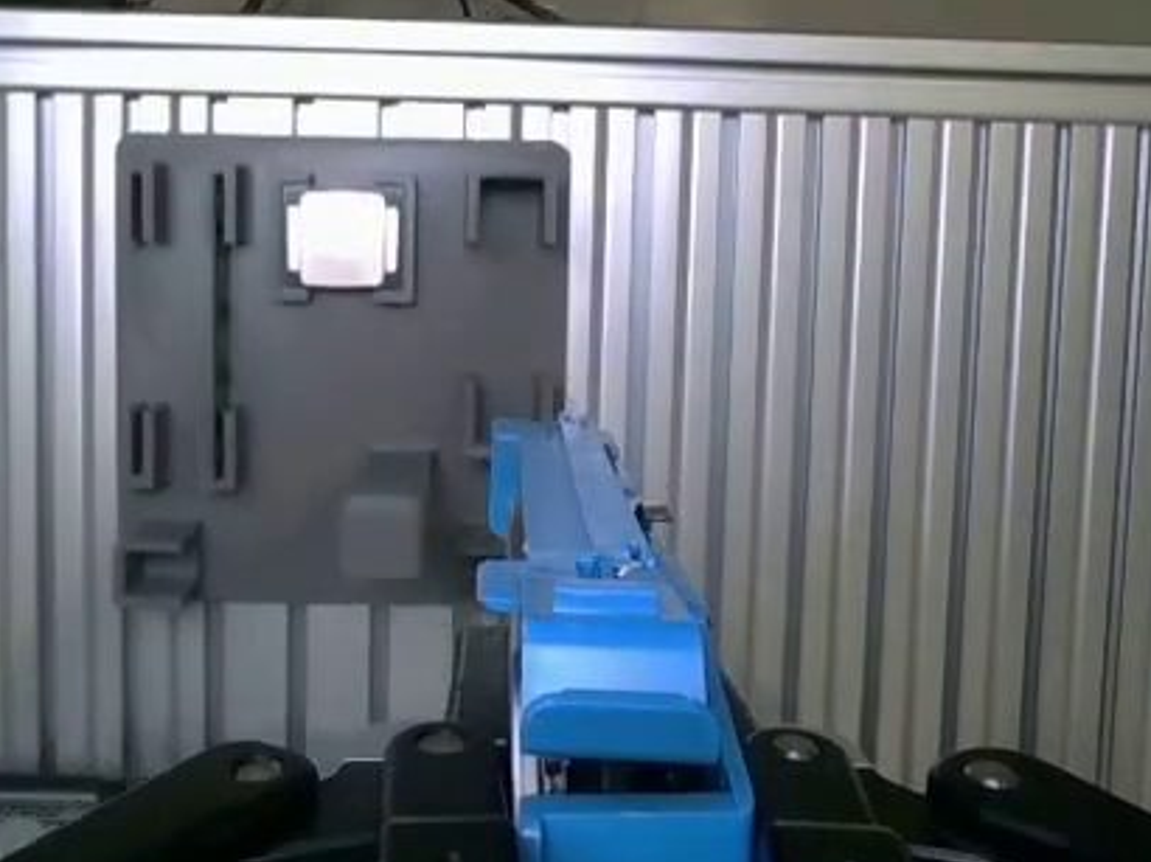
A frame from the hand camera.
Query: Does the grey fixture plate @ (318, 422) have to shift right or left so it's in the horizontal middle of the photo?
Result: right
Query: Is the grey fixture plate @ (318, 422) narrow enough for a parallel gripper with a 5 inches stroke? (Y/N)
Result: N
